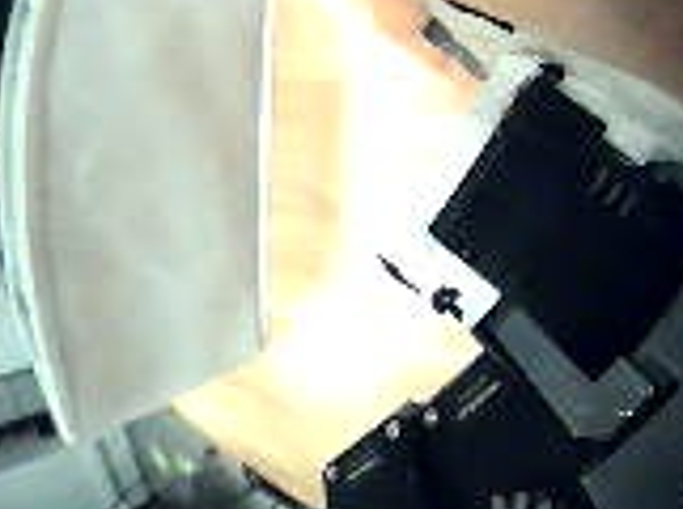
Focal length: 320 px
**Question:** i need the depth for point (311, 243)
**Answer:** Approximately 0.216 m.

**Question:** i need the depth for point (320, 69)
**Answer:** Approximately 0.186 m.

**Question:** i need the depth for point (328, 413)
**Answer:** Approximately 0.238 m.

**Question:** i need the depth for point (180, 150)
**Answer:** Approximately 0.155 m.

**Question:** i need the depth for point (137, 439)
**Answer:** Approximately 2.755 m.

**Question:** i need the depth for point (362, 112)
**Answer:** Approximately 0.179 m.

